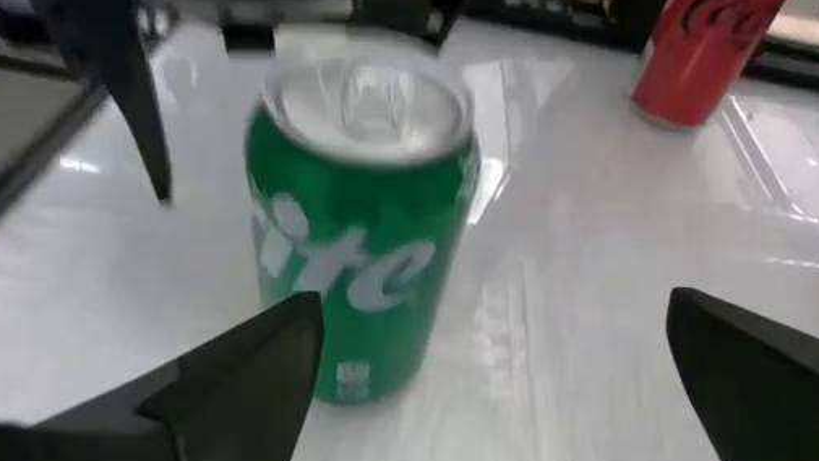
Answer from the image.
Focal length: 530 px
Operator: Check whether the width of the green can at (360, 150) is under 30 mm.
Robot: No
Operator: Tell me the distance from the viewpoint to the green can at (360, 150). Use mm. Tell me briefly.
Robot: Close to 123 mm.
